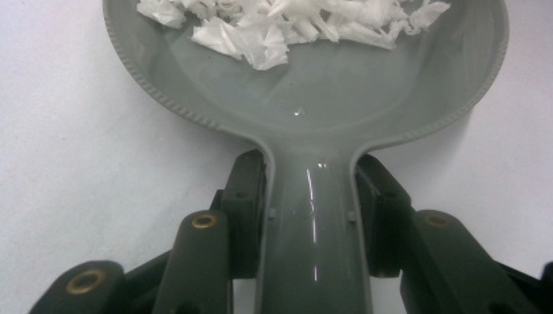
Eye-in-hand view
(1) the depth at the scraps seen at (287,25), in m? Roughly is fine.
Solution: 0.16 meters.
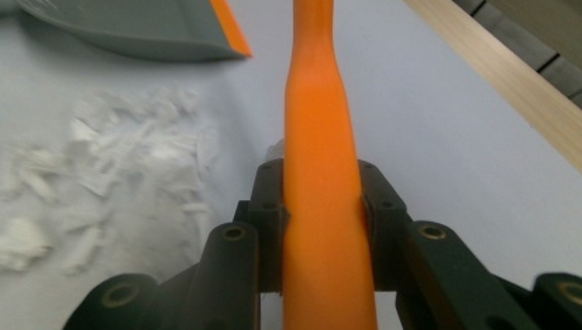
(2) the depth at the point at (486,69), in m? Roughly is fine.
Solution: 0.30 meters.
